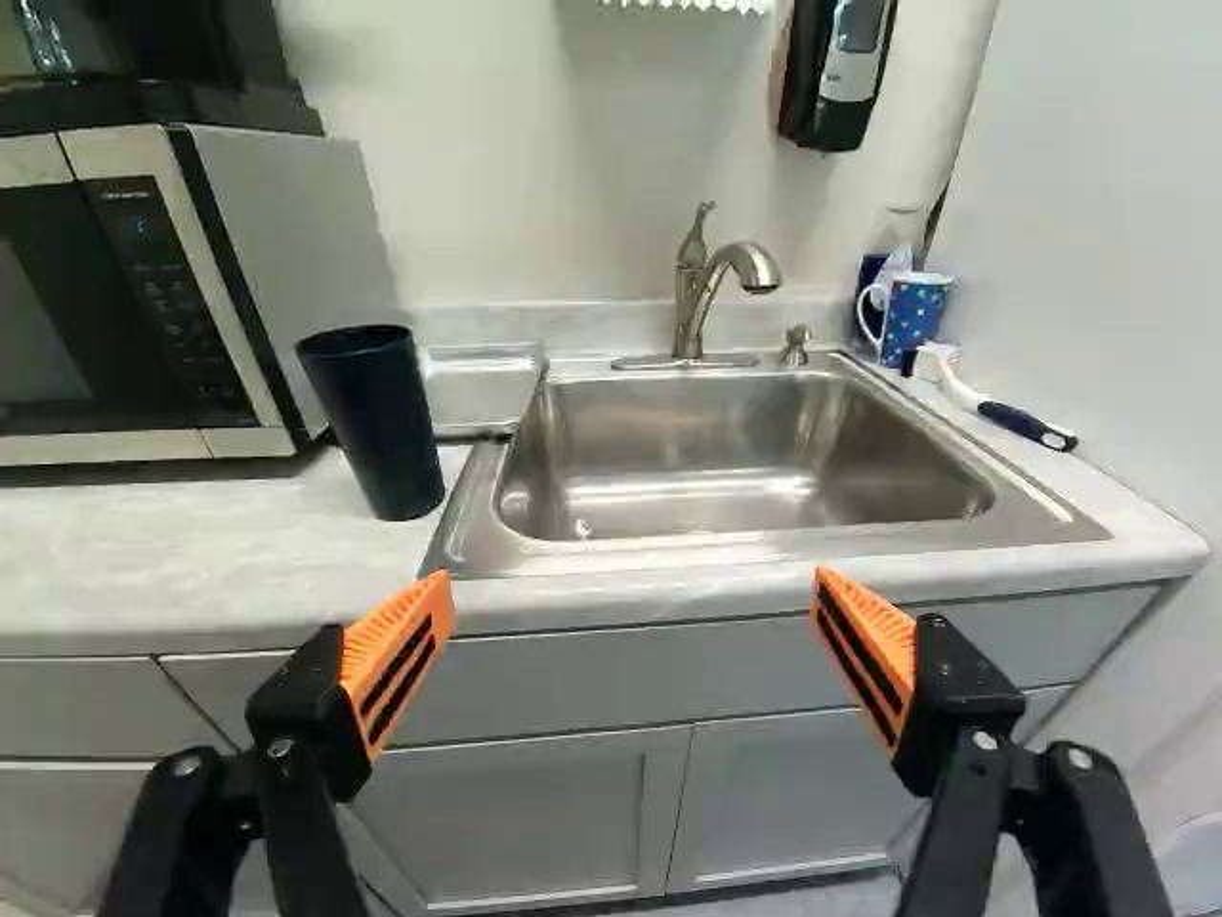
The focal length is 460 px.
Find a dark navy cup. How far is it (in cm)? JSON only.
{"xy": [375, 423], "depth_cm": 38.3}
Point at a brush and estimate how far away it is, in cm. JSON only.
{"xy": [1003, 411], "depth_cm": 58.6}
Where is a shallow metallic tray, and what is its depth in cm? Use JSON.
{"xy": [482, 390], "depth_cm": 68.7}
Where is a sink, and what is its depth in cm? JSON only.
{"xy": [743, 459], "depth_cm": 82.7}
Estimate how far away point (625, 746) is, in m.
0.462
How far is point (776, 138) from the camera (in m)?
0.718
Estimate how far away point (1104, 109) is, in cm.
46.6
